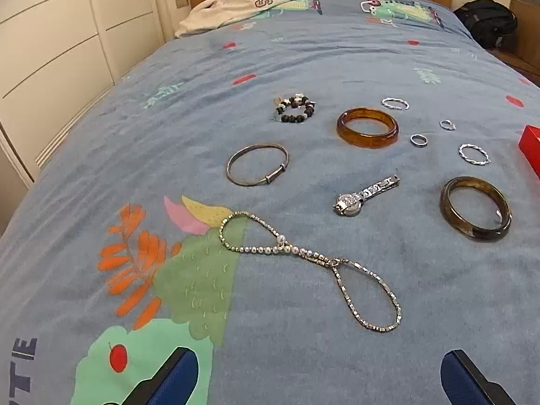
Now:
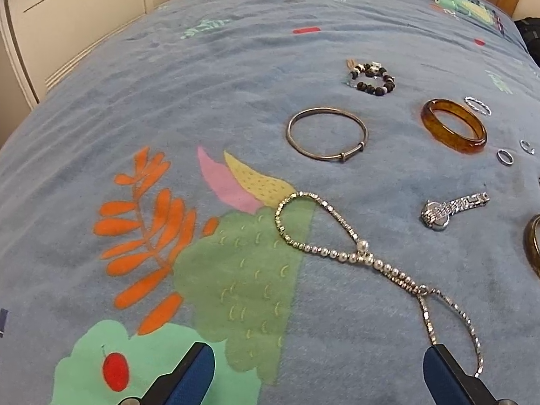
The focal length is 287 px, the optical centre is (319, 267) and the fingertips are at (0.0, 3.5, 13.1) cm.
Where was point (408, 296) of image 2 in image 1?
[323, 269]
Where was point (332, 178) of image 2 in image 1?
[259, 197]
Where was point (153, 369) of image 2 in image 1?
[143, 351]
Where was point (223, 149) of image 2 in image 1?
[181, 194]
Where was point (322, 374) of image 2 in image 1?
[255, 333]
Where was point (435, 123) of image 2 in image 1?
[347, 131]
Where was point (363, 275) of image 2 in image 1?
[285, 260]
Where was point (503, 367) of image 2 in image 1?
[424, 314]
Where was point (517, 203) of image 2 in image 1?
[431, 176]
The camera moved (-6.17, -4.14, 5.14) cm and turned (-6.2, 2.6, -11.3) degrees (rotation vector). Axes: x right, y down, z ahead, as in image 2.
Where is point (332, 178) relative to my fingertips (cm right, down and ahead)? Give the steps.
Match in image 1: (259, 197)
Lens distortion: small
With the camera's turn undone = (259, 197) rotated by (6.2, -2.6, 11.3) degrees = (262, 150)
Shift in x = 262 - 332 = -70 px
Pixels from centre = 262 - 319 = -57 px
Depth = (focal length * move right - pixels from centre * move ahead) / shift = (287 * (-6.17) - (-57) * 5.14) / (-70) = (-1770.79 - (-292.98)) / (-70) = -1477.81 / (-70) = 21.1 cm
Right of the camera: about 1.0 cm
Down from the camera: about -6.8 cm
From the fingertips = (right, down, depth) - fingertips = (1.0, -6.8, 21.1) - (0.0, 3.5, 13.1) = (1.0, -10.3, 8.0) cm
Between the fingers? no
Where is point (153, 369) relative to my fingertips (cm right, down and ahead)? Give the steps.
Match in image 1: (143, 351)
Lens distortion: too large to triangulate
Estimated depth: about 13.7 cm
Right of the camera: about -9.5 cm
Down from the camera: about 5.8 cm
From the fingertips = (right, down, depth) - fingertips = (-9.5, 5.8, 13.7) - (0.0, 3.5, 13.1) = (-9.5, 2.3, 0.6) cm
Between the fingers? no
